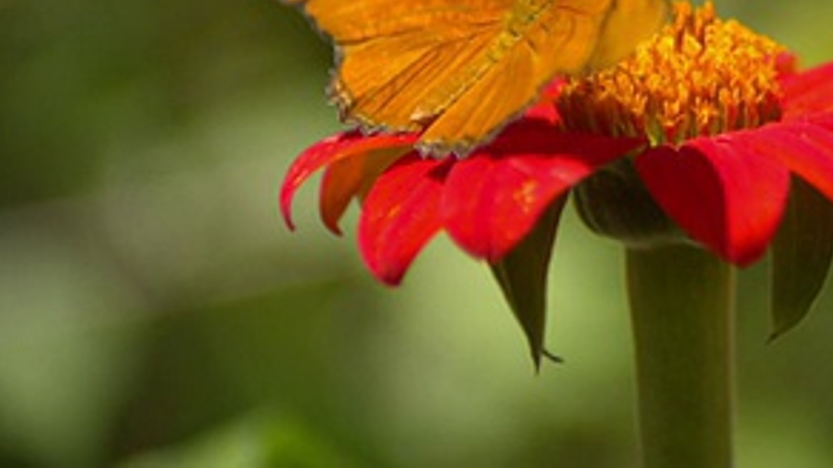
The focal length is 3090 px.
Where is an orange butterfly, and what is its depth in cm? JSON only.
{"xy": [452, 32], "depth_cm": 29.9}
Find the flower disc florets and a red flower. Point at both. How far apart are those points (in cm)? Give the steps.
Flower disc florets: pixel (683, 84), depth: about 29.9 cm
Red flower: pixel (680, 152), depth: about 28.5 cm
Difference across the image: about 0.6 cm
Depth difference = 29.9 - 28.5 = 1.4 cm
Distance = sqrt(difference across the image^2 + depth difference^2) = sqrt(0.6^2 + 1.4^2) = 1.5 cm
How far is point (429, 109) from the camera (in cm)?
28.6
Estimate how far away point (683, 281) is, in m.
0.293
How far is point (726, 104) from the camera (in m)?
0.302
